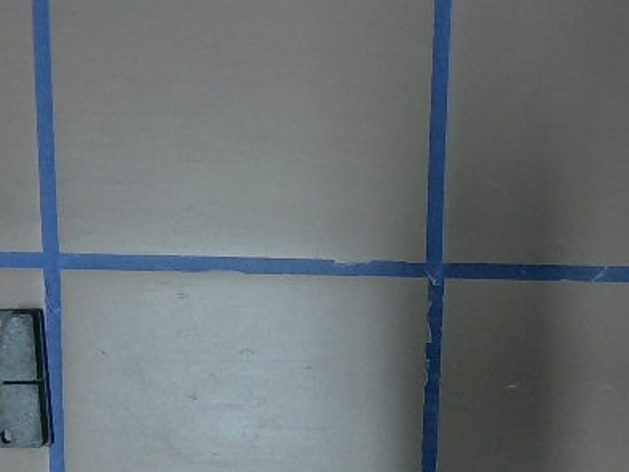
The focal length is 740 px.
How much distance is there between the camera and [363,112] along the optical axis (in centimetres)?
45.6

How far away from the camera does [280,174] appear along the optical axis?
463 mm

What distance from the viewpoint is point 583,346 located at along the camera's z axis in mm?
459

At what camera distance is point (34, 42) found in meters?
0.466

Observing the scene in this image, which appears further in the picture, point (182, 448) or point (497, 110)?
point (182, 448)

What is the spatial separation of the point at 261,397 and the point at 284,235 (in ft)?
0.349

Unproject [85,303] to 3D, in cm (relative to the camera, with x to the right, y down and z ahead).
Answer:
(-14.4, 4.3, 47.8)

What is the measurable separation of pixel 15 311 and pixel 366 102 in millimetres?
255

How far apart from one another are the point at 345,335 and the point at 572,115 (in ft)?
0.642

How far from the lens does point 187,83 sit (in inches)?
18.17

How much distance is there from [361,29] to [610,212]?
0.190 m

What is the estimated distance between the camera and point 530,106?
44.9 centimetres

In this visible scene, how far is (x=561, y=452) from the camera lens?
1.526ft

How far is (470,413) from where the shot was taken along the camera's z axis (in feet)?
1.532

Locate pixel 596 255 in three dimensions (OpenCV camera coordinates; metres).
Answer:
(0.177, 0.012, 0.454)

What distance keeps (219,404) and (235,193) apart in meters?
0.136

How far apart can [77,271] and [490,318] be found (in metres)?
0.262

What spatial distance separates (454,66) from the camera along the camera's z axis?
1.476ft

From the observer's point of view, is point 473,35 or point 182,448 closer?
point 473,35

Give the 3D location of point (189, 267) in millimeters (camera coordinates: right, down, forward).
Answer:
(-78, 20, 471)
